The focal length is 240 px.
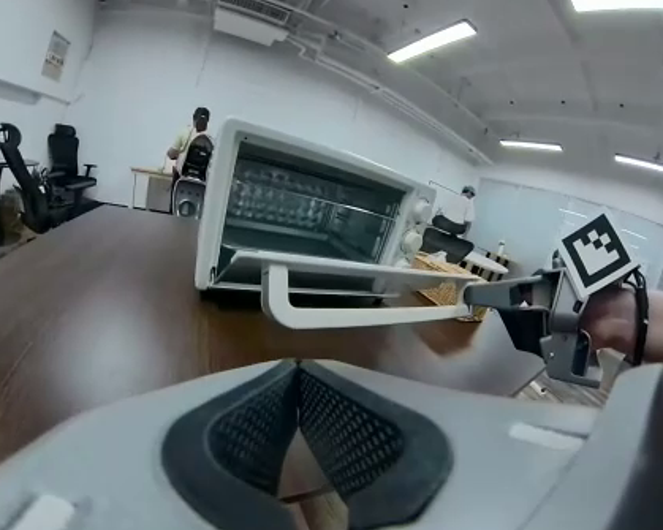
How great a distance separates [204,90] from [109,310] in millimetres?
3813

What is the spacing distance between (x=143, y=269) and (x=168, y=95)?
369.1 cm

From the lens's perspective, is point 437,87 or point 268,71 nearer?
point 268,71

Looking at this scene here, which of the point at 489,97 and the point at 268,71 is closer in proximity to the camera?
the point at 268,71

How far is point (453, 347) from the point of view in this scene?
1.476 ft

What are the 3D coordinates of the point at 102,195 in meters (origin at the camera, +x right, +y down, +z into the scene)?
(-3.358, -0.993, 2.474)

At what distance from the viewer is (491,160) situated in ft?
16.55

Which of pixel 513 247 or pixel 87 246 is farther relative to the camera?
pixel 513 247

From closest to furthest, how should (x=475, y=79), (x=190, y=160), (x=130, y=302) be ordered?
(x=130, y=302)
(x=190, y=160)
(x=475, y=79)

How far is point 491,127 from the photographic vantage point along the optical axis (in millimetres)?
4711

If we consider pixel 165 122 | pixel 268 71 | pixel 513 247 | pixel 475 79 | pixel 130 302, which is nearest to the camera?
pixel 130 302

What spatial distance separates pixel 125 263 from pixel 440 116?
5.70 metres

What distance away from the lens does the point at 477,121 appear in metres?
4.09

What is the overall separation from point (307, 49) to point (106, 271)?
13.074 feet

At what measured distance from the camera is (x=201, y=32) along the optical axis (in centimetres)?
220.5

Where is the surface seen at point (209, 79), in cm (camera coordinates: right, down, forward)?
(-168.6, -268.6, 257.9)

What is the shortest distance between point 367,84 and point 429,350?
4297mm

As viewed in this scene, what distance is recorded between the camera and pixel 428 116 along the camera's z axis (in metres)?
3.93

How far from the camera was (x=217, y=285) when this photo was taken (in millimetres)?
338

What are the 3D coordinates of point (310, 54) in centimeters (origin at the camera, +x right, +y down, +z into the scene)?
(-20.3, -311.2, 278.5)

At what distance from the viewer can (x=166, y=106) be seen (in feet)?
8.06

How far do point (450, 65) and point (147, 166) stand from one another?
5.20 metres

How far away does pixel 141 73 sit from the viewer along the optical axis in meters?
2.07
